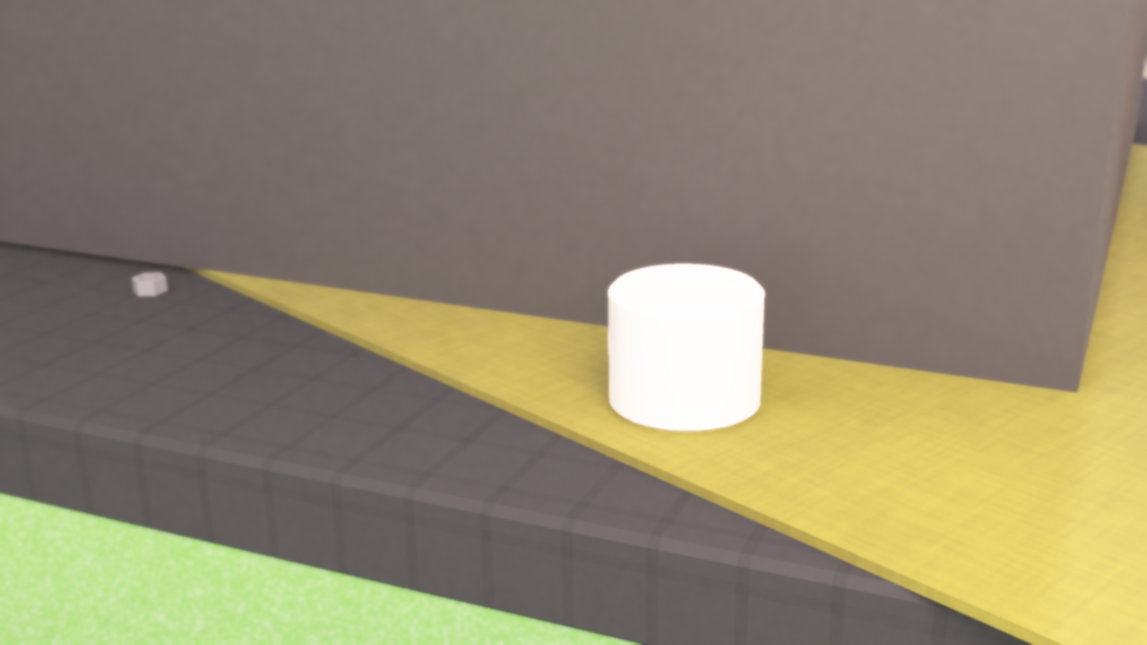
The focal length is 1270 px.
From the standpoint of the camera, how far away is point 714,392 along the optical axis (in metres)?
0.30

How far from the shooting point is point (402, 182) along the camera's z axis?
393mm

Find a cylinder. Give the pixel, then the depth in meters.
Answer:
[685, 348], 0.299 meters

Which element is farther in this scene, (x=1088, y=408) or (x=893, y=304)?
(x=893, y=304)

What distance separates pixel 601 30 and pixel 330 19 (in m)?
0.09

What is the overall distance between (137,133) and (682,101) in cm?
19.7

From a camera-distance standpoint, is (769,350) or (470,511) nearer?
(470,511)

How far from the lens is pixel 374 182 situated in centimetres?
39.7

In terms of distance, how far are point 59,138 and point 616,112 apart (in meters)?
0.21

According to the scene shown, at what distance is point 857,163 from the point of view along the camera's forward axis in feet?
1.09

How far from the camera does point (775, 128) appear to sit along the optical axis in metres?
0.34

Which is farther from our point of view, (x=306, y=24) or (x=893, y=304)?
(x=306, y=24)

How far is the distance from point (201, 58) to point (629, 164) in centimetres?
15.1

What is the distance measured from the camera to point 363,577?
0.30m

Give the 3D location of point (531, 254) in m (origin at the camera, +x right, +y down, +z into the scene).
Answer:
(-0.013, -0.020, 0.382)

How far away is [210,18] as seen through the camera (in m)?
0.40

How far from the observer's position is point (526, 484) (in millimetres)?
289

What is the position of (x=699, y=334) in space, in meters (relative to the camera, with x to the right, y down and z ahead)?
(0.029, 0.003, 0.297)
